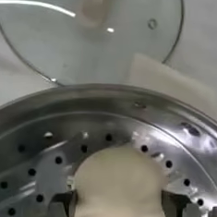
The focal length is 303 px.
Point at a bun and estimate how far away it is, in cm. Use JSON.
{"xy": [118, 187], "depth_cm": 22.5}
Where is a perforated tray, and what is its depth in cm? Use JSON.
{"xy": [5, 210], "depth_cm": 26.4}
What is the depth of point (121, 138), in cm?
27.2
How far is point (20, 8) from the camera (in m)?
0.418
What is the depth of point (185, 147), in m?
0.268
